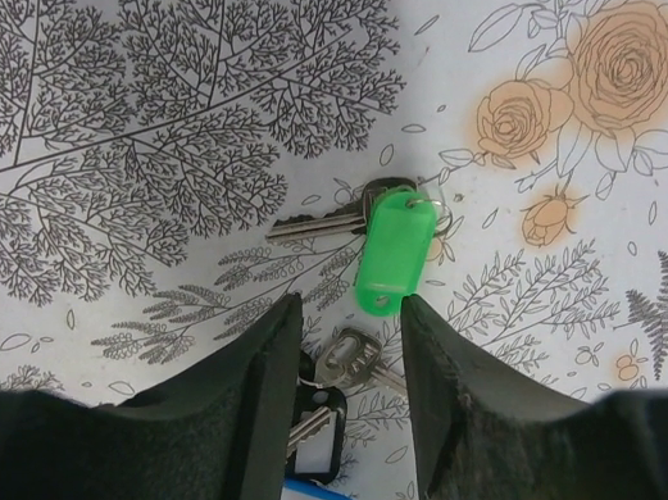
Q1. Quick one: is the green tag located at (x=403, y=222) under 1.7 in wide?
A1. Yes

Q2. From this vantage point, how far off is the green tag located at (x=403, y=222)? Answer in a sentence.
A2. The camera is 6.7 in from the green tag located at (x=403, y=222).

